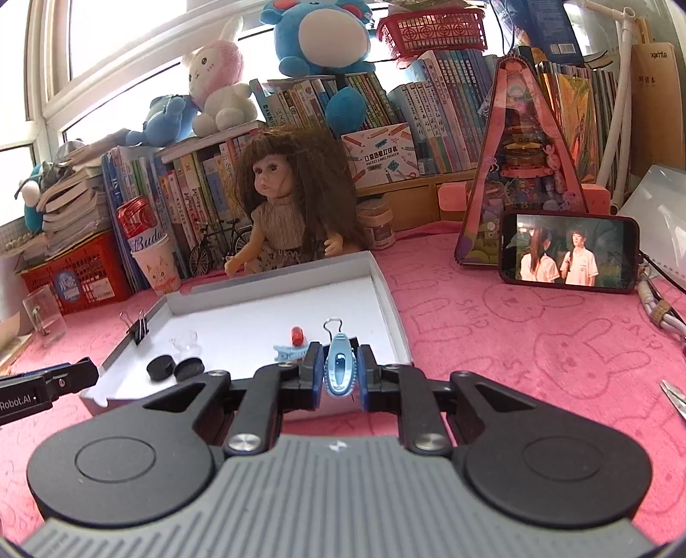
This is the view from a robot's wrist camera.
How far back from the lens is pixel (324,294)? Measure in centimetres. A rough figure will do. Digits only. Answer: 39
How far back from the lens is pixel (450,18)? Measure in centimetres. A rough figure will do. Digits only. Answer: 43
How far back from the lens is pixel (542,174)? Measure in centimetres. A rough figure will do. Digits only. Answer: 30
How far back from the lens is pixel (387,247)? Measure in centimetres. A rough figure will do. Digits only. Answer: 50
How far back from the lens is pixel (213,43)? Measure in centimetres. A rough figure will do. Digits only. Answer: 51
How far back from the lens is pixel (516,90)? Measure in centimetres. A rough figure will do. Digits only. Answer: 26
